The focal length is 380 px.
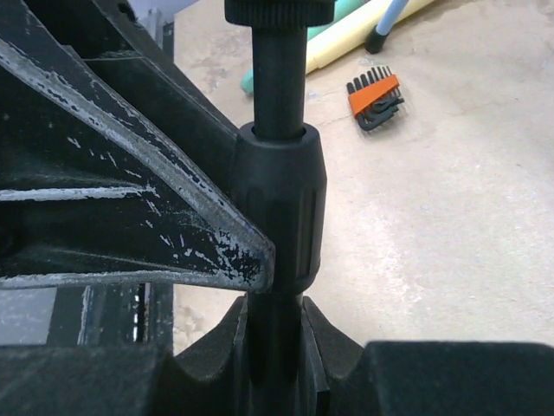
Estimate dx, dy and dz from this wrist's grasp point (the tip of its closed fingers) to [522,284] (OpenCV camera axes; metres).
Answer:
(0.163, 0.013, 0.099)

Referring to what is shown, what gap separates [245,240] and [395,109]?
288 millimetres

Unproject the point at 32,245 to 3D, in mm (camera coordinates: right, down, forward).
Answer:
(-67, 10, 103)

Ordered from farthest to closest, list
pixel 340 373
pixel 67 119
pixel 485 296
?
pixel 485 296 → pixel 67 119 → pixel 340 373

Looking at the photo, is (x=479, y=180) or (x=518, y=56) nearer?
(x=479, y=180)

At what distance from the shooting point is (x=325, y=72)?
0.423m

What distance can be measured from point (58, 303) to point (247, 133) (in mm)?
410

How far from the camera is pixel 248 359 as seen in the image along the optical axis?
0.079m

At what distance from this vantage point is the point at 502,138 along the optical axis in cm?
30.0

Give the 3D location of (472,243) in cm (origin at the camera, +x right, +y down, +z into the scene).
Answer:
(14.2, 2.6, 27.0)

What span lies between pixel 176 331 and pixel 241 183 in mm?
290

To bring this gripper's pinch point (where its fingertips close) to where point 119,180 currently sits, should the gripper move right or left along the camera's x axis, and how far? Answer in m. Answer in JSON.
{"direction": "left", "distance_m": 0.038}

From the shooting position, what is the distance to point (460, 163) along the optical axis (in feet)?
0.997

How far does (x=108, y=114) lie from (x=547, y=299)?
27.0 cm

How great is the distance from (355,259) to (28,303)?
37.1 cm

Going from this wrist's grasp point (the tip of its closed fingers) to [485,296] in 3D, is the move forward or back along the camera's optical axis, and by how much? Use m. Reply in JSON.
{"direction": "forward", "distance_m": 0.104}

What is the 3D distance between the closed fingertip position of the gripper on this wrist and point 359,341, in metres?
0.149

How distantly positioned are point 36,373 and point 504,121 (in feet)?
1.163

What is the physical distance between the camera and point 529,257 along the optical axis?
25.1 cm

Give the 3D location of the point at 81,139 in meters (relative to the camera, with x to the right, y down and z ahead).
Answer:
(-0.046, -0.016, 0.089)

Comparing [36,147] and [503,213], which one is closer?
[36,147]

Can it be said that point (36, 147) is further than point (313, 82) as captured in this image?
No

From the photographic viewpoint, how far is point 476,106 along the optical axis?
324mm

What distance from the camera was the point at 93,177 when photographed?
9.3 cm

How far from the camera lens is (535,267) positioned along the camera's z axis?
9.69 inches

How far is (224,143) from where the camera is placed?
103 mm

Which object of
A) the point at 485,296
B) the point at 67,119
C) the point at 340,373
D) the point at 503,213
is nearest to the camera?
the point at 340,373
